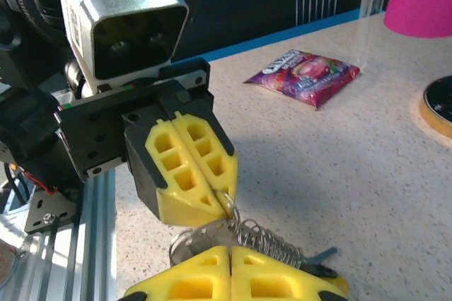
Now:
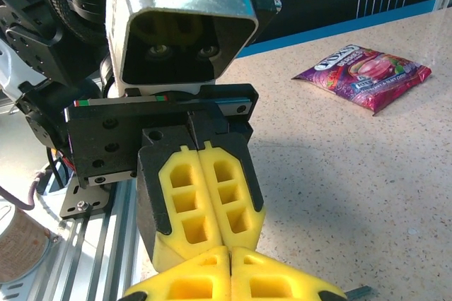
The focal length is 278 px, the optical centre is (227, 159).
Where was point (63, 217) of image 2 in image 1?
[28, 233]
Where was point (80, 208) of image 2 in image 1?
[46, 221]
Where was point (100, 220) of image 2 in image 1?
[69, 230]
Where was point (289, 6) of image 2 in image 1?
[235, 18]
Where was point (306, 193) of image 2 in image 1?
[264, 182]
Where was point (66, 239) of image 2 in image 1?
[34, 253]
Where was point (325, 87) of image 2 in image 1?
[273, 88]
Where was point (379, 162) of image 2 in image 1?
[323, 149]
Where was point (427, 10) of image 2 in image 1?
[354, 18]
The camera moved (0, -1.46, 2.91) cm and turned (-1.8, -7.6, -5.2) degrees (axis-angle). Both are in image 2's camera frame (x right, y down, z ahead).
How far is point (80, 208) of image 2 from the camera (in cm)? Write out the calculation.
Same point in image 1: (46, 221)
Lens distortion: small
Corrected for the turn = (46, 221) rotated by (1.8, 7.6, 5.2) degrees = (91, 194)
Parallax in y = 194 − 208 = -14 px
Pixels from centre = 194 − 159 = 35 px
Depth = (focal length × move down − pixels from centre × move ahead) ÷ parallax = (278 × (-1.46) − 35 × 2.91) ÷ (-14) = (-405.88 − 101.85) ÷ (-14) = -507.73 ÷ (-14) = 36.3 cm
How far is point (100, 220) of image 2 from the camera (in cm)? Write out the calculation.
Same point in image 1: (69, 230)
Lens distortion: small
Corrected for the turn = (69, 230) rotated by (1.8, 7.6, 5.2) degrees = (111, 205)
Parallax in y = 205 − 220 = -15 px
Pixels from centre = 205 − 159 = 46 px
Depth = (focal length × move down − pixels from centre × move ahead) ÷ parallax = (278 × (-1.46) − 46 × 2.91) ÷ (-15) = (-405.88 − 133.86) ÷ (-15) = -539.74 ÷ (-15) = 36.0 cm
